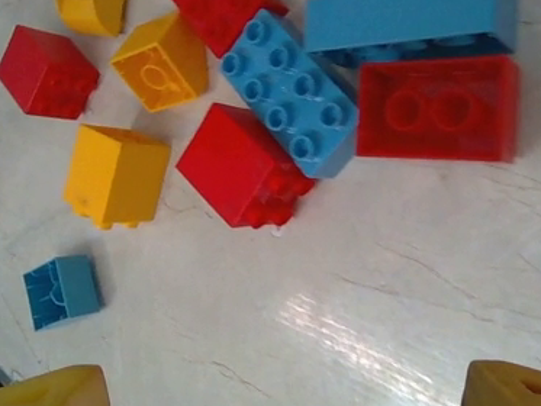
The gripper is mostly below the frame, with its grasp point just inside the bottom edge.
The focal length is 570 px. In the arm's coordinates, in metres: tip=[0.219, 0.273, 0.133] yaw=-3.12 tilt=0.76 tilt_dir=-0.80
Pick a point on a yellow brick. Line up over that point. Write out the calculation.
Yellow brick: pixel (160, 61)
Going straight down, the gripper lands at: (477, 302)
Error right in the image ~ -0.126 m
Error up in the image ~ 0.100 m
Image right, in the arm's axes = (cos(yaw), sin(yaw)) = (cos(-3.12), sin(-3.12)) = (-1.000, -0.022)
Image up, in the arm's axes = (-sin(yaw), cos(yaw)) = (0.022, -1.000)
Move = error right * image right + error up * image up = -0.126 * (-1.000, -0.022) + 0.100 * (0.022, -1.000) = (0.128, -0.097) m
Goal = tip + move = (0.219, 0.273) + (0.128, -0.097) = (0.347, 0.176) m
Distance to move = sqrt(0.128**2 + (-0.097)**2) = 0.161 m
Lined up to begin with (within 0.02 m)? 0.161 >= 0.02, so no
